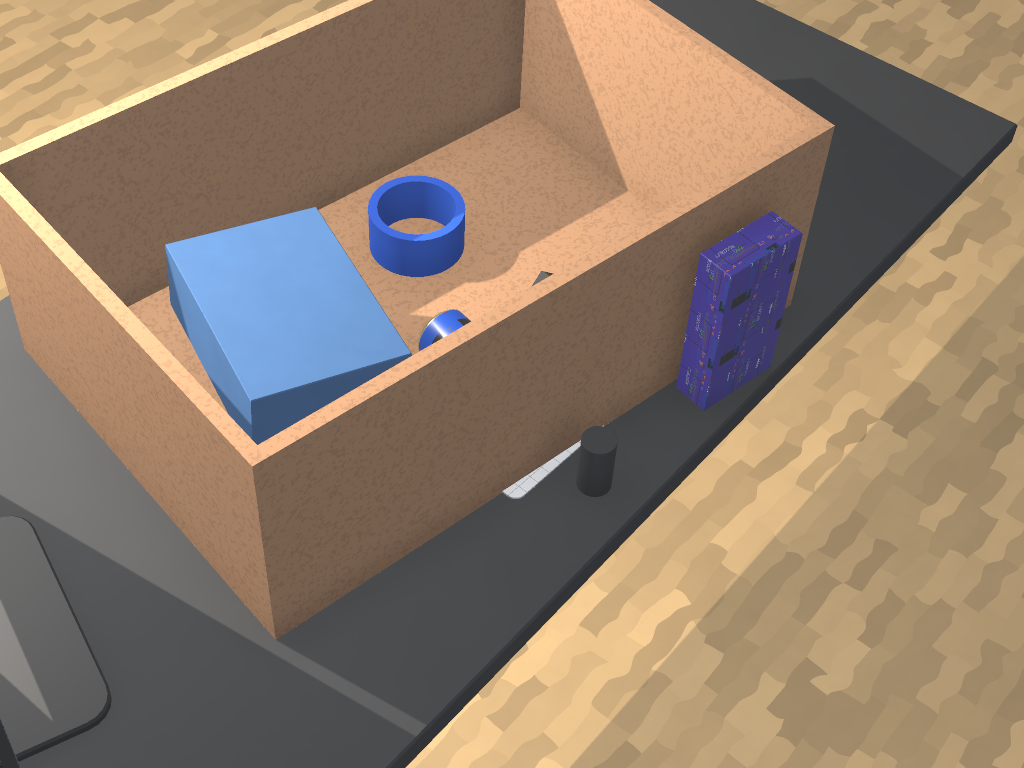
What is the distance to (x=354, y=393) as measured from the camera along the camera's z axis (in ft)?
3.666

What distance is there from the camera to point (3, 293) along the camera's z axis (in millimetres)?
2686

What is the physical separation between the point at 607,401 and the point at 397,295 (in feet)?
0.815

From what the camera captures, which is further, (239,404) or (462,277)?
(462,277)

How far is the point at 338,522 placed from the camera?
1190 mm

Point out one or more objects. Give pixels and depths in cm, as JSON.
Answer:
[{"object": "cylinder", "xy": [596, 461], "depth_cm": 130.5}]

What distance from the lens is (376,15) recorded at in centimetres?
145.2

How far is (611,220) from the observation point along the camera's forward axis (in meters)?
1.572

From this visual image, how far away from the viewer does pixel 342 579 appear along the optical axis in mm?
1247

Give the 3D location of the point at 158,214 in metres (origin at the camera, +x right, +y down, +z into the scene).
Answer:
(-0.322, -0.154, 1.419)

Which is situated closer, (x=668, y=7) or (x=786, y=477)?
(x=668, y=7)

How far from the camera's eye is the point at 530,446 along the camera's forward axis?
1324mm

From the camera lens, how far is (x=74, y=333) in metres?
1.266

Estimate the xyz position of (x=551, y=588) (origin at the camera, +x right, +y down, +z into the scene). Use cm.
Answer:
(3.2, 16.7, 127.7)

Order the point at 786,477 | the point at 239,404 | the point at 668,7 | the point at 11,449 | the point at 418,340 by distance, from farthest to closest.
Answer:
1. the point at 786,477
2. the point at 668,7
3. the point at 418,340
4. the point at 11,449
5. the point at 239,404

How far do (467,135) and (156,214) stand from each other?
0.378 meters

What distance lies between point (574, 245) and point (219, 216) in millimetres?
347

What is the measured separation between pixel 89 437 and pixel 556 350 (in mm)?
426
